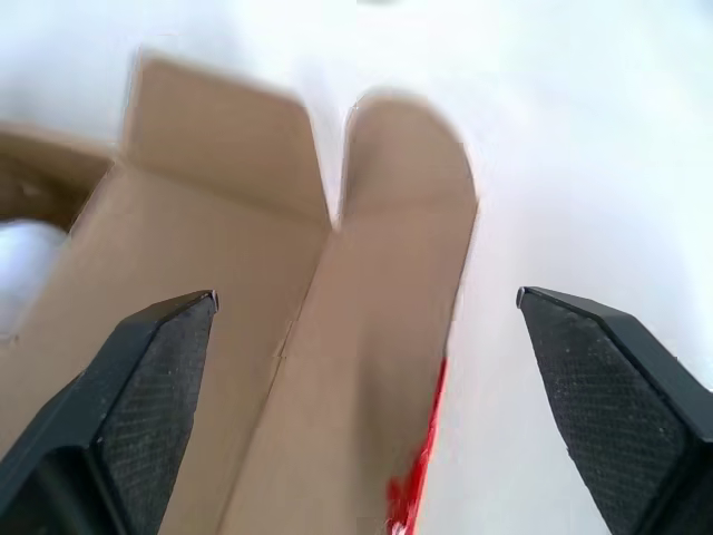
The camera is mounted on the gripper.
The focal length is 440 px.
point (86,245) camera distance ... 0.164 metres.
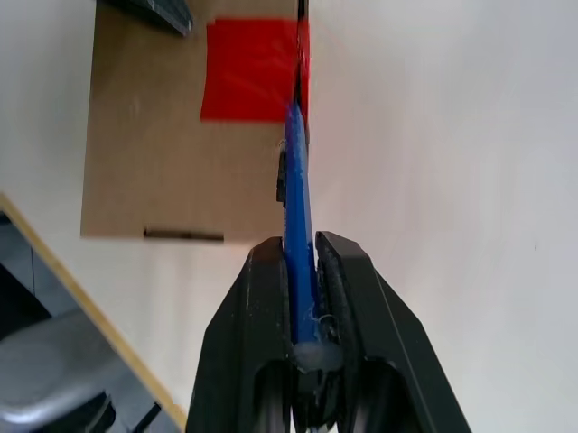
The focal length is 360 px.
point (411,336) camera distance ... 0.061 metres.
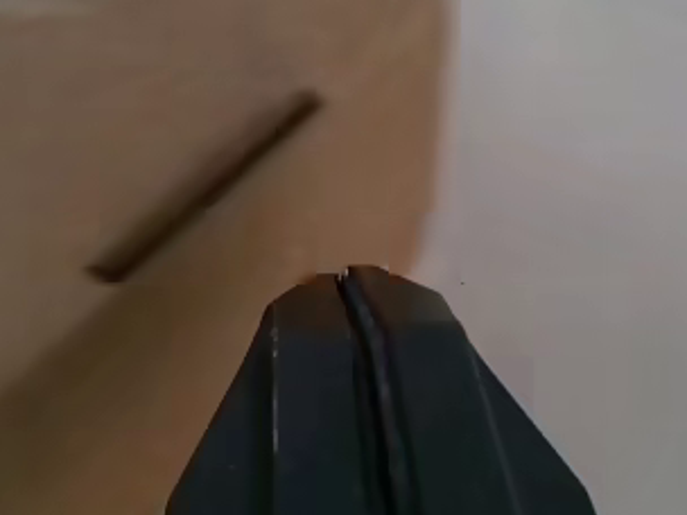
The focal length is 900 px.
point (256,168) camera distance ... 0.105 metres.
